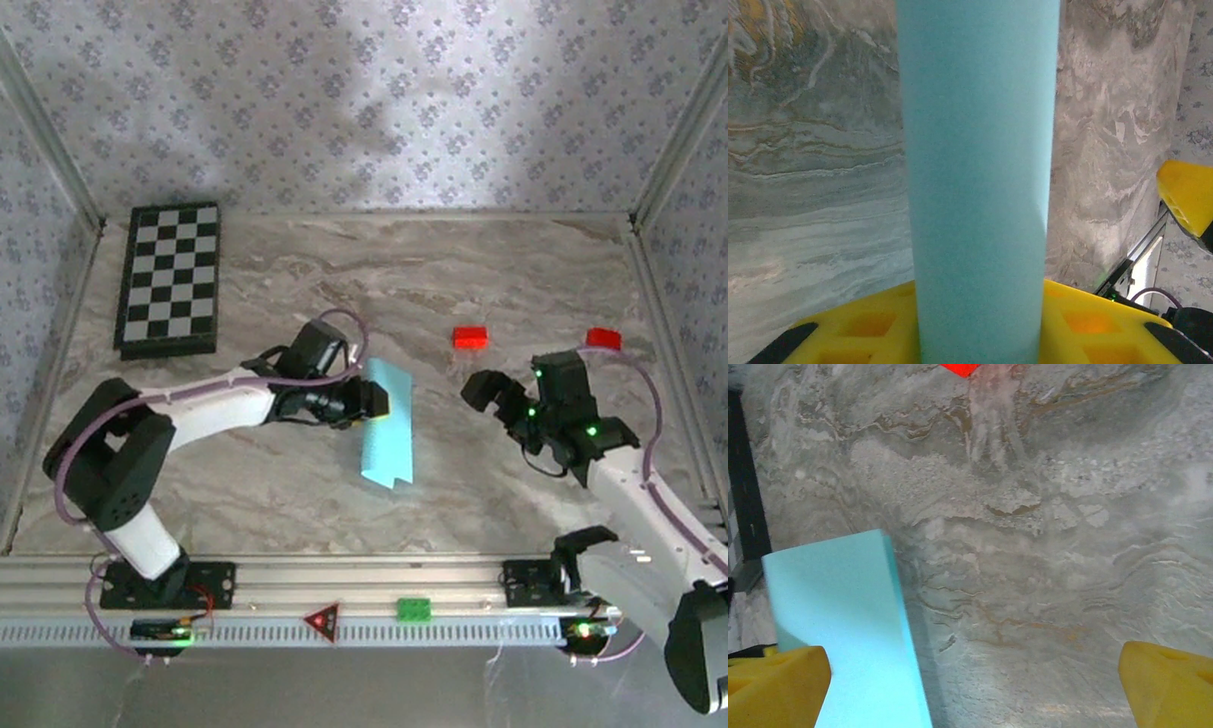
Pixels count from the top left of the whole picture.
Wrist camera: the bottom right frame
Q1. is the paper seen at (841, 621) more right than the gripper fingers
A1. No.

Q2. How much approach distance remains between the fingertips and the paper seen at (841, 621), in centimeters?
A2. Measured along the approach axis, the fingertips are short of the paper seen at (841, 621) by 9.7 cm.

